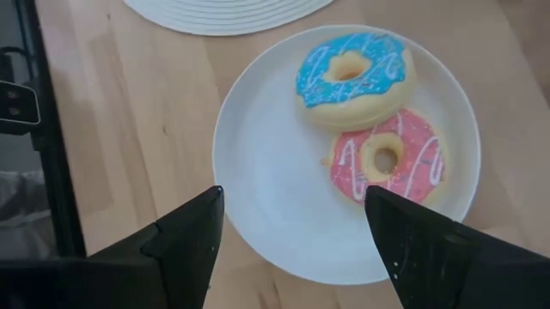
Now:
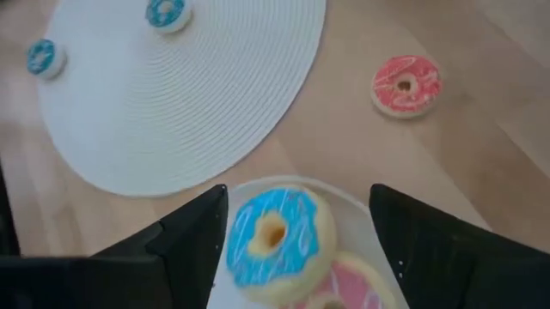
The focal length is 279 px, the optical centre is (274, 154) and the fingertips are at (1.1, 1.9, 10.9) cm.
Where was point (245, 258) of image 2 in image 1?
[320, 85]
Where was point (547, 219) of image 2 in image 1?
out of view
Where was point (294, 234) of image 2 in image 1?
[381, 63]
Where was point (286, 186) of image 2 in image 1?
[369, 31]
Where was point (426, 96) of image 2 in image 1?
out of view
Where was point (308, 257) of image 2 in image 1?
[394, 82]
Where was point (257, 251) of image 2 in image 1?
[331, 81]
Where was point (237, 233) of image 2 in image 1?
[310, 66]
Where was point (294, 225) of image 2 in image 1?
[380, 58]
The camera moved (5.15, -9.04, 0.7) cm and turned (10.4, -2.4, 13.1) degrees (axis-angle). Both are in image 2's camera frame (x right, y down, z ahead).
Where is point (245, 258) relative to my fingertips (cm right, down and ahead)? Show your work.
Match in image 1: (320, 85)
Lens distortion: small
Corrected for the turn = (320, 85) rotated by (-10.4, 2.4, -13.1) degrees = (320, 127)
Parallax in y = 127 - 258 = -131 px
Pixels from centre = 127 - 154 = -27 px
Depth = (focal length * move down - pixels from centre * move ahead) / parallax = (279 * (-9.04) - (-27) * 0.7) / (-131) = (-2522.16 - (-18.9)) / (-131) = -2503.26 / (-131) = 19.1 cm
Right of the camera = (x - centre x) * depth / focal length = (245 - 274) * 19.1 / 279 = -2.0 cm
Down from the camera = (y - centre y) * depth / focal length = (258 - 154) * 19.1 / 279 = 7.1 cm
From the fingertips = (right, down, depth) - fingertips = (-2.0, 7.1, 19.1) - (1.1, 1.9, 10.9) = (-3.1, 5.2, 8.2) cm
Would the fingertips close on that exact spot? no
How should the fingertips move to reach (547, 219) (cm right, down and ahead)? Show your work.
Match in image 1: out of view, so can't triangulate
Estimated depth ≈ 17.8 cm
Right of the camera ≈ 17.6 cm
Down from the camera ≈ 4.2 cm
From the fingertips = (right, down, depth) - fingertips = (17.6, 4.2, 17.8) - (1.1, 1.9, 10.9) = (16.5, 2.3, 6.9) cm
Would the fingertips close on that exact spot? no
